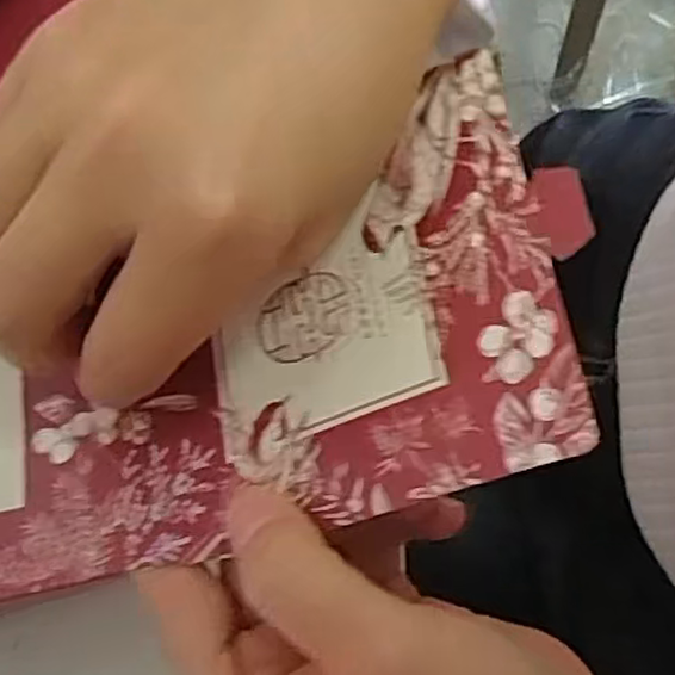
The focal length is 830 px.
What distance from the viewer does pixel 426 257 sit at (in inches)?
7.17

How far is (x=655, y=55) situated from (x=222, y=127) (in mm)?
1121

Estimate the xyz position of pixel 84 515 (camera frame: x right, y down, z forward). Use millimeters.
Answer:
(-57, 41, 188)

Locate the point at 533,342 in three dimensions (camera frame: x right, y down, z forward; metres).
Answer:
(0.039, 0.001, 0.163)

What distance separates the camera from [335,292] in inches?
7.58

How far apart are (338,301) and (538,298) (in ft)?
0.16

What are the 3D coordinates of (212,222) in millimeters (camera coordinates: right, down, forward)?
(-21, -19, 144)

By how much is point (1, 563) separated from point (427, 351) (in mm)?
106

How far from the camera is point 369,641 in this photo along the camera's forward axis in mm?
154

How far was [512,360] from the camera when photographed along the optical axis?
0.537 feet

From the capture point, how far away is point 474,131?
0.19 metres

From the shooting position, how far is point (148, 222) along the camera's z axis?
0.14 meters

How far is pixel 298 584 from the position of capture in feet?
0.52

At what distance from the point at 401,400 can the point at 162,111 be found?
73 mm

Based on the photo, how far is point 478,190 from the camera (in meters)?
0.18

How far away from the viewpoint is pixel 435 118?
19.4 centimetres

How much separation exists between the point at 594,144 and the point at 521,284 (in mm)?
321
